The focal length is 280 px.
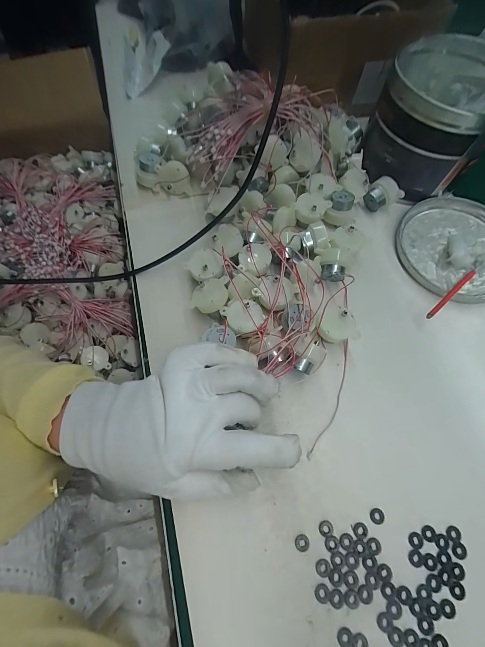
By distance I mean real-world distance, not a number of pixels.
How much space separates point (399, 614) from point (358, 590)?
0.095 ft

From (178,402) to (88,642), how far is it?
0.17m

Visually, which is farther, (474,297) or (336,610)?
(474,297)

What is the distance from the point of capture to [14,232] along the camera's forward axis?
1.318ft

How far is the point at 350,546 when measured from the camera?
211 millimetres

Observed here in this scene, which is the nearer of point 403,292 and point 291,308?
point 291,308

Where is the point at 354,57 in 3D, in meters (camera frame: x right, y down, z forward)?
(0.126, -0.301, 0.323)

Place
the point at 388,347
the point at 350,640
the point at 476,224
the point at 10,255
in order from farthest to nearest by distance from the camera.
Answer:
the point at 10,255 > the point at 476,224 > the point at 388,347 > the point at 350,640

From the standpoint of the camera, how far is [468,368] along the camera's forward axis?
26.5cm

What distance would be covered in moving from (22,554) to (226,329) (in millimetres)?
195

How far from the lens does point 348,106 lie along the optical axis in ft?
1.25

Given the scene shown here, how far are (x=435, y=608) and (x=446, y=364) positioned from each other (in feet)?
0.60

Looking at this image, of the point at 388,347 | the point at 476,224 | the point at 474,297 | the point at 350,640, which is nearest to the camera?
the point at 350,640

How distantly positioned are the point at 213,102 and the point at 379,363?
32.5 centimetres

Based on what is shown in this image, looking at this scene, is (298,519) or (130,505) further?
(130,505)

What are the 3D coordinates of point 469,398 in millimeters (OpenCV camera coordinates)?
(203, 67, 254)

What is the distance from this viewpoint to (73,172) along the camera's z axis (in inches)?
17.89

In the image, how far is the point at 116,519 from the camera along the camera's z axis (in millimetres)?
297

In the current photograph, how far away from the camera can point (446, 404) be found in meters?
0.25

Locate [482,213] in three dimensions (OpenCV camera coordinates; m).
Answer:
(0.278, -0.127, 0.330)

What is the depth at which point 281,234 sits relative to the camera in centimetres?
27.6

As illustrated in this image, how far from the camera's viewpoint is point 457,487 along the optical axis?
228 mm

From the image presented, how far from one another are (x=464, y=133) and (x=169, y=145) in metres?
0.30
